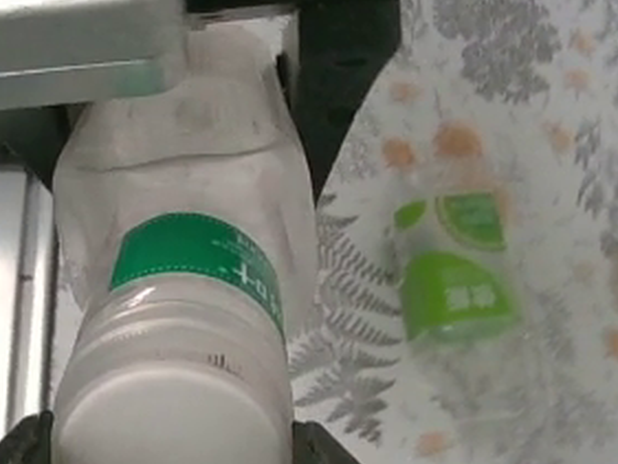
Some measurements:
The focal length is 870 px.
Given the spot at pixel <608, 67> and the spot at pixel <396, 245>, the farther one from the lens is the spot at pixel <608, 67>.
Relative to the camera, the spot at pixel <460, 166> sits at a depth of 57.3 cm.
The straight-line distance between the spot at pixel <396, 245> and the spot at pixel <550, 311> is 11.1 cm.
